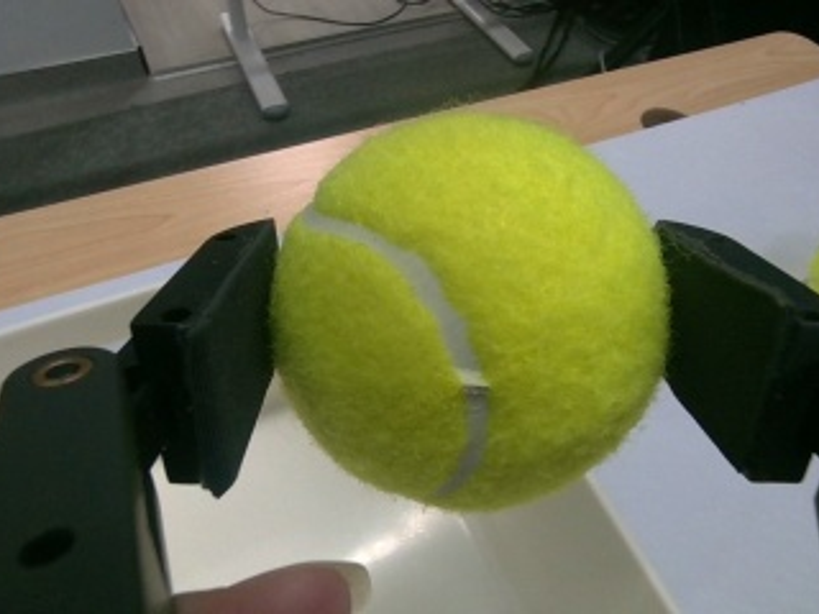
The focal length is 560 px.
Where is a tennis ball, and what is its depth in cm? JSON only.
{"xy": [469, 313], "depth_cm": 6.2}
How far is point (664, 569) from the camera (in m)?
0.24
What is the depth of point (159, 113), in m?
1.45
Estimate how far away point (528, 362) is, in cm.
6.3
